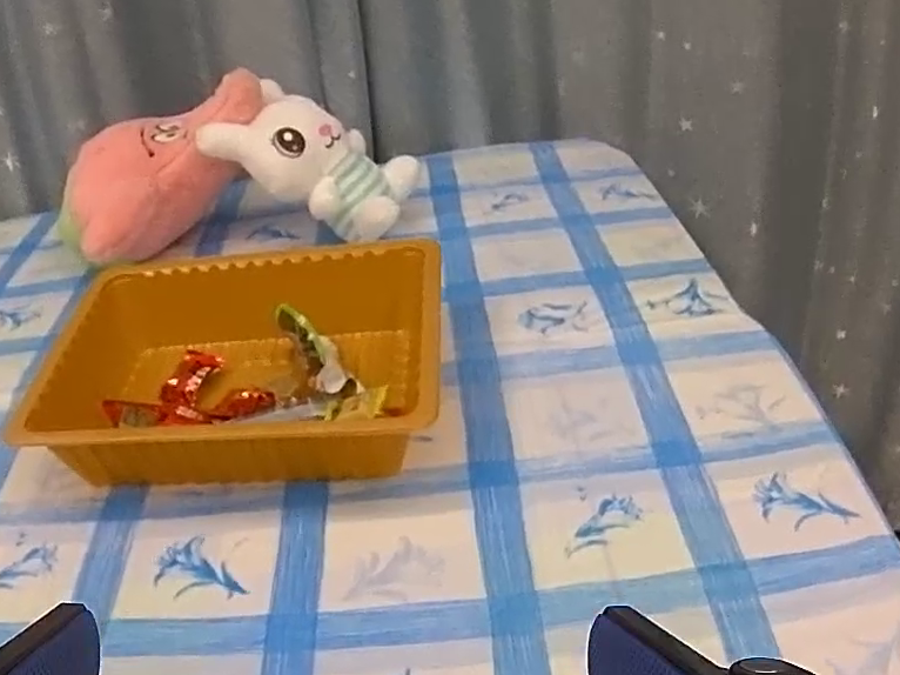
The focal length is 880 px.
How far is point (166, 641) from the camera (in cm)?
45.8
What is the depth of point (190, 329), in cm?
68.5
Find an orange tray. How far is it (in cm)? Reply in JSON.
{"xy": [369, 296], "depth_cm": 65.3}
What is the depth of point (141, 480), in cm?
56.6
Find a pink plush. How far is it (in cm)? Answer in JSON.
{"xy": [141, 179], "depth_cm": 77.5}
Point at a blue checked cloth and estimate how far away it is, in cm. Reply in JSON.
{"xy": [336, 668], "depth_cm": 42.9}
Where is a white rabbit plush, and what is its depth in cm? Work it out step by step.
Position in the image: (317, 164)
Opposite edges: (247, 123), (399, 210)
Apparent size = sqrt((399 - 247)^2 + (210 - 123)^2) = 175 px
True size: about 15.5 cm
Depth = focal length * true size / apparent size = 880 * 15.5 / 175 = 77.9 cm
